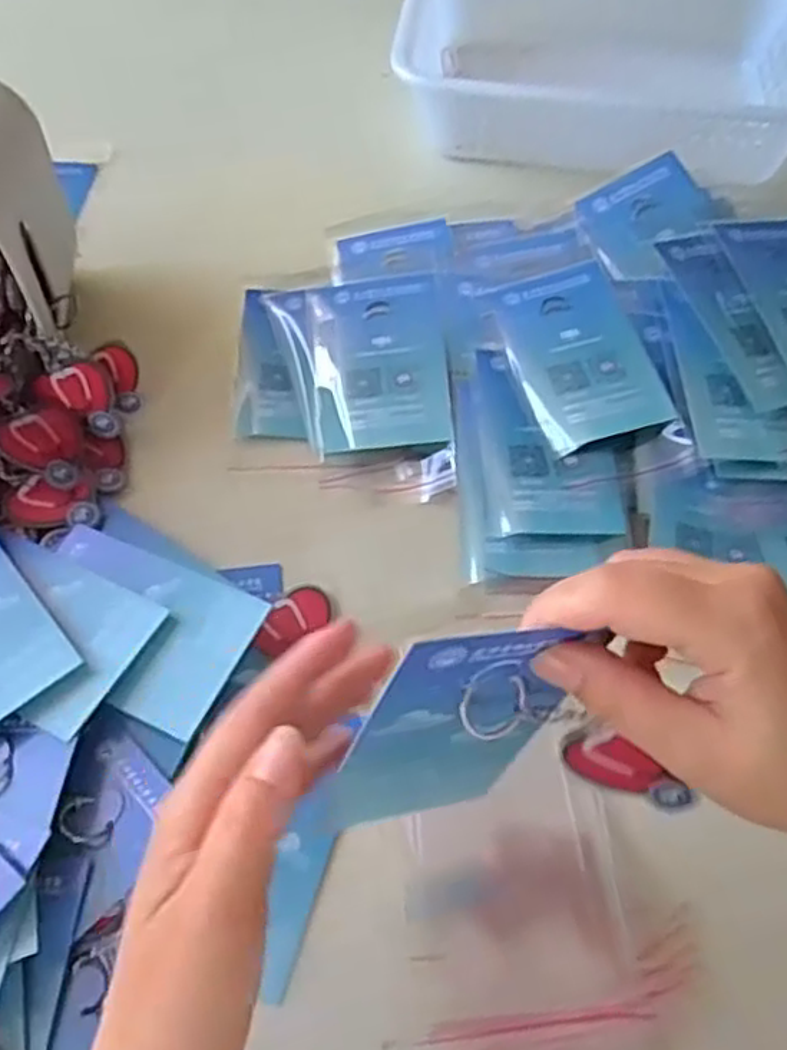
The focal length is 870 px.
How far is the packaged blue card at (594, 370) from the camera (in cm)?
55.1
